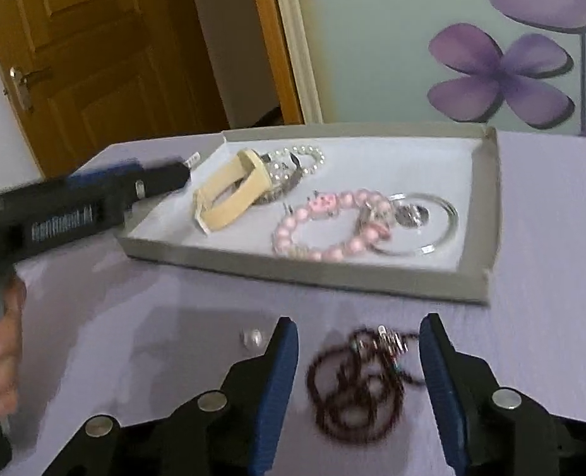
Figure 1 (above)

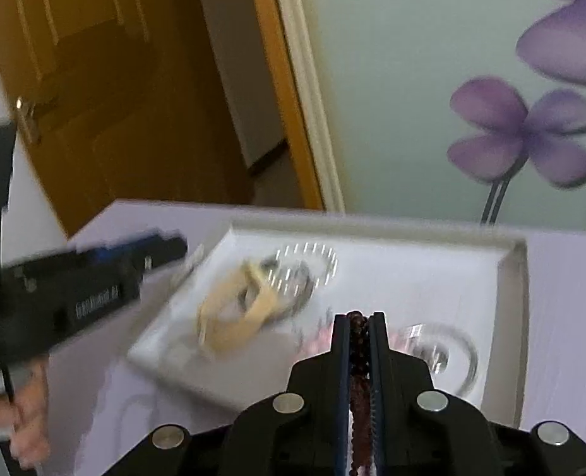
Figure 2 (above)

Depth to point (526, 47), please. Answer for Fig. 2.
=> 467 millimeters, roughly.
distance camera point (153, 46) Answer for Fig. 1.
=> It's 1496 millimeters away.
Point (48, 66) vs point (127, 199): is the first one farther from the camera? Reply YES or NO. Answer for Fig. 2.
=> NO
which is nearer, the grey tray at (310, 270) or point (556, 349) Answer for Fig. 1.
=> Should be point (556, 349).
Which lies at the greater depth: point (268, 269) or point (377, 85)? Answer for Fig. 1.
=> Point (377, 85), by depth.
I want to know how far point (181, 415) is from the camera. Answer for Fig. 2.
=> Estimated at 259 millimeters.
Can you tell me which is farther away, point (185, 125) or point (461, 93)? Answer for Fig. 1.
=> It's point (185, 125).
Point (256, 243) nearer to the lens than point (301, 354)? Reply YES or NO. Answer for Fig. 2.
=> NO
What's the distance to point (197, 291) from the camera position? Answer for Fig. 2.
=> Roughly 370 millimeters from the viewpoint.
